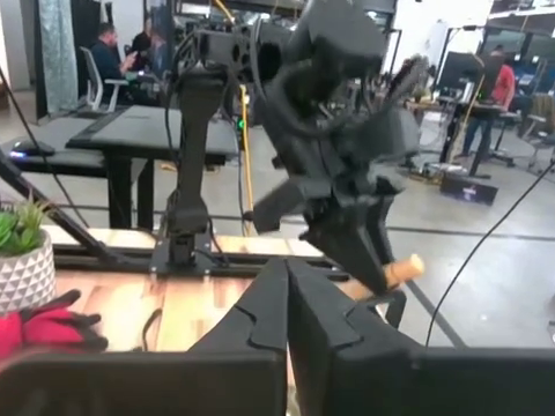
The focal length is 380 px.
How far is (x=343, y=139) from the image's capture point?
311 millimetres

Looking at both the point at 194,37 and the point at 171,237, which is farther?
the point at 171,237

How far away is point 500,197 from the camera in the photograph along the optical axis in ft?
14.351

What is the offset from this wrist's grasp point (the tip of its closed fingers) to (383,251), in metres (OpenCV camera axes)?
(0.086, 0.018, 0.214)

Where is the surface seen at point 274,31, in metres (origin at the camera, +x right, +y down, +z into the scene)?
(-0.003, -0.169, 0.358)

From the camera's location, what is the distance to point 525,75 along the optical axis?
18.300 feet

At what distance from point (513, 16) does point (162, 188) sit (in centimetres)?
515.4

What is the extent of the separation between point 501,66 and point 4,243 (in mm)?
4735

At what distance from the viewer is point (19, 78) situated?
453.3 cm

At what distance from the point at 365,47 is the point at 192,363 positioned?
11.66 inches

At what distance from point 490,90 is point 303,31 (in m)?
4.653

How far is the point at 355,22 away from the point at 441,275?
265.6cm

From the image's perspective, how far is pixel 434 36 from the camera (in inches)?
213.80

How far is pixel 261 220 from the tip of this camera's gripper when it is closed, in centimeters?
16.4

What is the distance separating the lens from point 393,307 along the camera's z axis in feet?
2.524

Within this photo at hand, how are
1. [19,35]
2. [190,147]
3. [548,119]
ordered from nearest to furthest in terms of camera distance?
[190,147] → [19,35] → [548,119]

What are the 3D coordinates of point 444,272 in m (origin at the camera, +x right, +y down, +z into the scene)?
(1.161, 0.449, 2.695)

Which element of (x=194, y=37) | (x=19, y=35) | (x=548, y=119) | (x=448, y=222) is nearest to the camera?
(x=194, y=37)

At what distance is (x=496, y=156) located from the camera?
548.1cm

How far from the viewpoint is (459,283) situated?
259.6 cm

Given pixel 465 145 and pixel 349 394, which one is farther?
pixel 465 145

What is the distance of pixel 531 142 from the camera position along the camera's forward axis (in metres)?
5.779

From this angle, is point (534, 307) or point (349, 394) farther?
point (534, 307)

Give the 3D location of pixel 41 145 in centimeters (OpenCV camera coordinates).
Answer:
(-77.7, -20.7, 116.7)

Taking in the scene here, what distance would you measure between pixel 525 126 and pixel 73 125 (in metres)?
6.298

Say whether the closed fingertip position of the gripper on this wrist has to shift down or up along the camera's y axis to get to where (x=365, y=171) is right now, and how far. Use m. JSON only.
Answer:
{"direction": "up", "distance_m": 0.050}

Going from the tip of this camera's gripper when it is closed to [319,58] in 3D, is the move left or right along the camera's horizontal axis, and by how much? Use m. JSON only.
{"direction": "right", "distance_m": 0.029}
